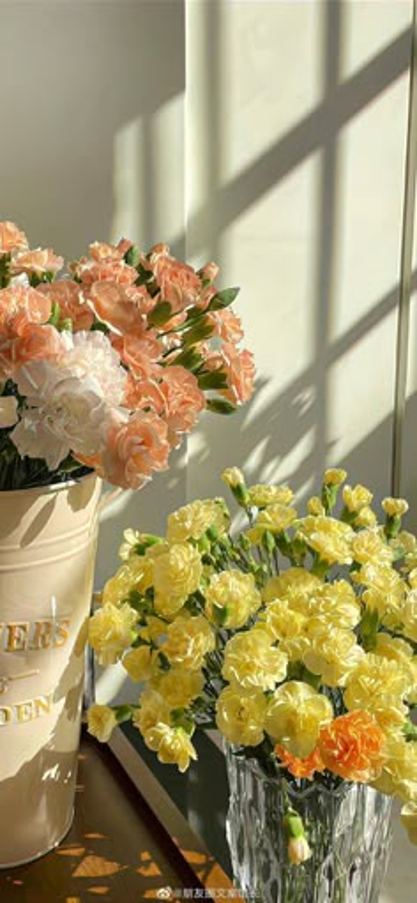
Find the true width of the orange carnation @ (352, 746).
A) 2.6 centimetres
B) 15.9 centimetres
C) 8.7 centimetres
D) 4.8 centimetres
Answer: D) 4.8 centimetres
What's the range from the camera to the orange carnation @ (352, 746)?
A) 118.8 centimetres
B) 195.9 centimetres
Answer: A) 118.8 centimetres
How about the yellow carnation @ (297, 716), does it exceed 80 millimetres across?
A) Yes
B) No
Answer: B) No
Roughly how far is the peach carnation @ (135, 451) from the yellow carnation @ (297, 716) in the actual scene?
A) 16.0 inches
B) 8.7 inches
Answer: B) 8.7 inches
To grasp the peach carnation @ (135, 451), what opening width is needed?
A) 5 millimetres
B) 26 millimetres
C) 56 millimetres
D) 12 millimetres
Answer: C) 56 millimetres
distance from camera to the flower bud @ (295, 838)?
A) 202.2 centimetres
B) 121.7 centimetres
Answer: B) 121.7 centimetres
